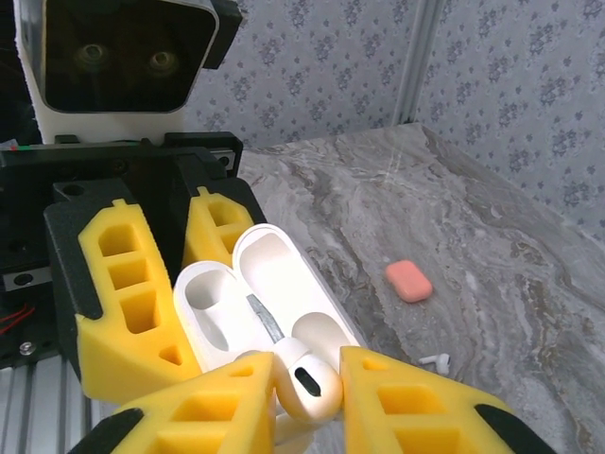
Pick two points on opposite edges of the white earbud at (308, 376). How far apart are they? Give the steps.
True span: about 1.6 cm
Edge pixels: (306, 346), (311, 422)
Apparent span = sqrt((311 - 306)^2 + (422 - 346)^2) = 76 px
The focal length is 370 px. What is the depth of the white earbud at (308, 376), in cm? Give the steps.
Distance = focal length * true span / apparent span = 370 * 1.6 / 76 = 7.8 cm
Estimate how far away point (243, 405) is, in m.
0.065
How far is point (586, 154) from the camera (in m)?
0.579
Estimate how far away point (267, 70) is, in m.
0.719
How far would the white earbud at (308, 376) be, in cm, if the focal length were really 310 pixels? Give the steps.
Distance = focal length * true span / apparent span = 310 * 1.6 / 76 = 6.5 cm
